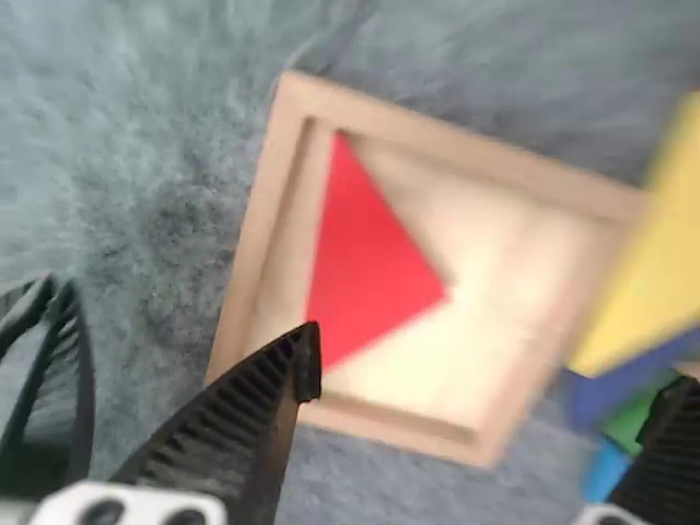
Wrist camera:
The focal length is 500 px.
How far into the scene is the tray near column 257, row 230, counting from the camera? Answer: 15.9 cm
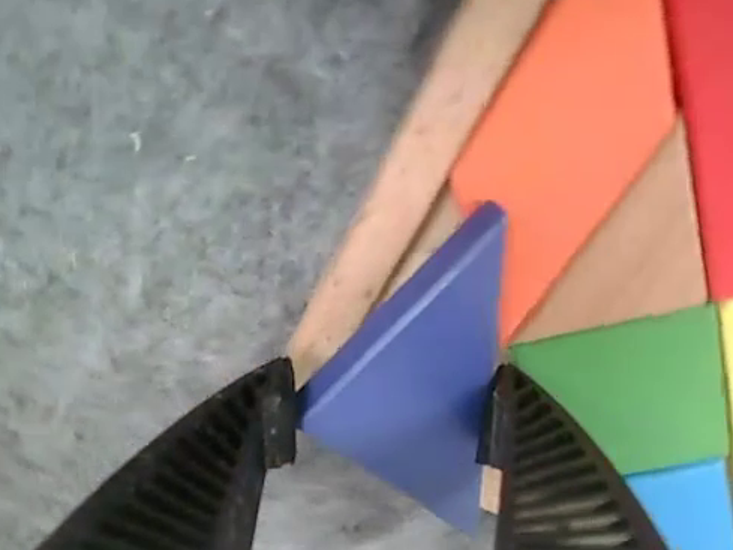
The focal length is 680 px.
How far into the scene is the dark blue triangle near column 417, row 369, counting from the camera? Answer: 11.8 cm
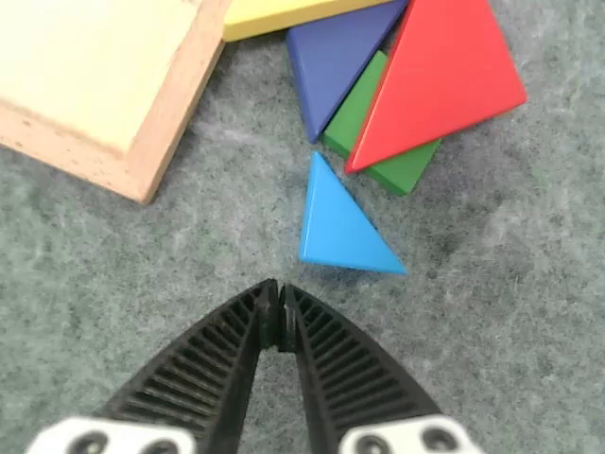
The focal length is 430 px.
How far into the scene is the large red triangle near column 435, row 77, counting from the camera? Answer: 14.0 cm
